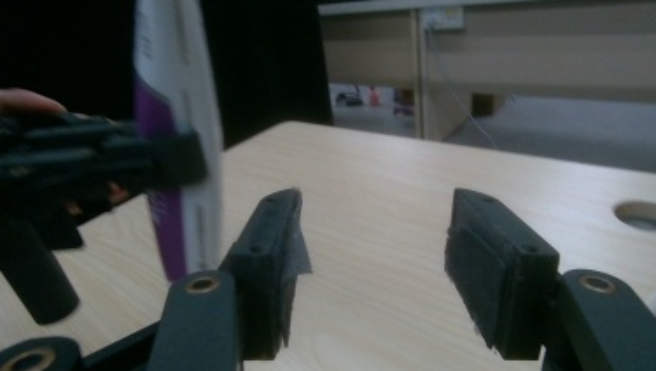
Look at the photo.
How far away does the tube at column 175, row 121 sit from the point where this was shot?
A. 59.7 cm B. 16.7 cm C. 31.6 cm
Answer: B
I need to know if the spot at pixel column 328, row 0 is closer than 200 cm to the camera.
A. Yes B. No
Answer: A
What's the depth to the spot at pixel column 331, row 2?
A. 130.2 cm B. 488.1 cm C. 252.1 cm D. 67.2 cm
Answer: A
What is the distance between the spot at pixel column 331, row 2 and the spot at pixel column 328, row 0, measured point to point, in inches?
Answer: 0.5 in.
